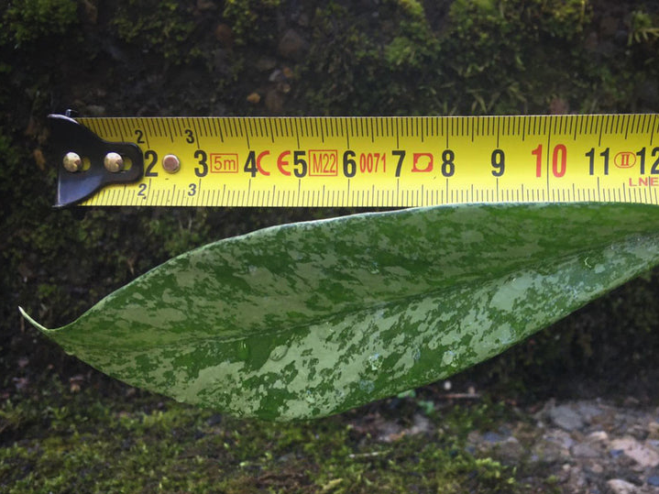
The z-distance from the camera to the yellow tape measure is 198 mm.
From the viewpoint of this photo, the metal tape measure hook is 202 mm away.
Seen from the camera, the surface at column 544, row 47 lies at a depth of 224 mm.
